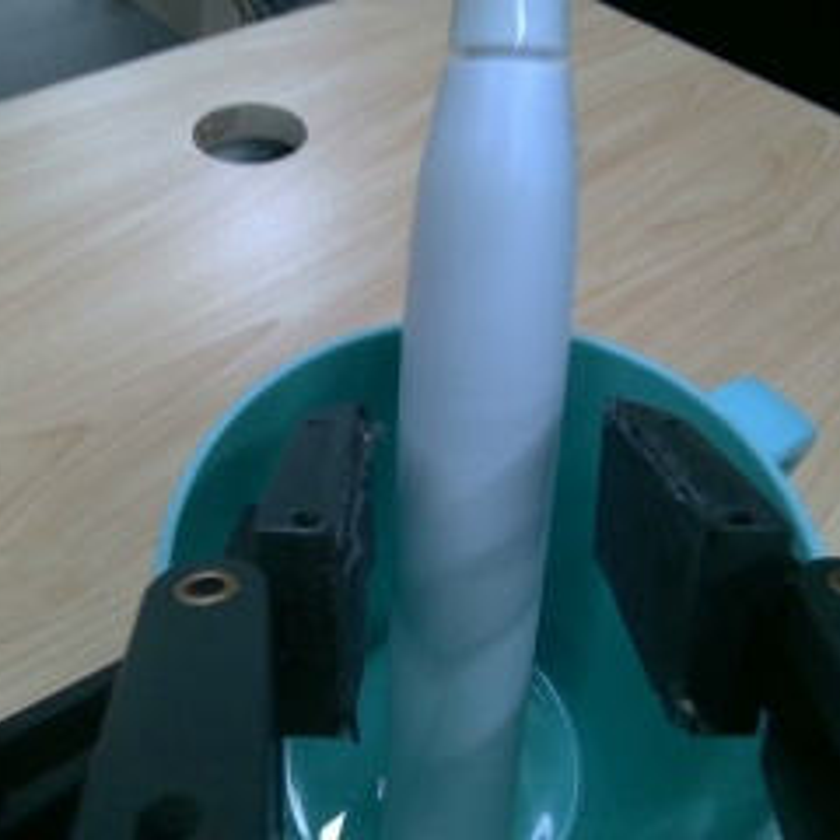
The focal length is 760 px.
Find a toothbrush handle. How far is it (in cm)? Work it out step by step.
Pixel: (488, 351)
Endpoints: (399, 414), (560, 426)
Size in the image = sqrt((560 - 399)^2 + (426 - 414)^2) = 161 px
Real size ≈ 2.0 cm
Distance from the camera = focal length * real size / size in the image = 760 * 2.0 / 161 = 9.4 cm
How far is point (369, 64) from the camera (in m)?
0.380
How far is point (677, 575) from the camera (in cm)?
7.6
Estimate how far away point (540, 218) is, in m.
0.092
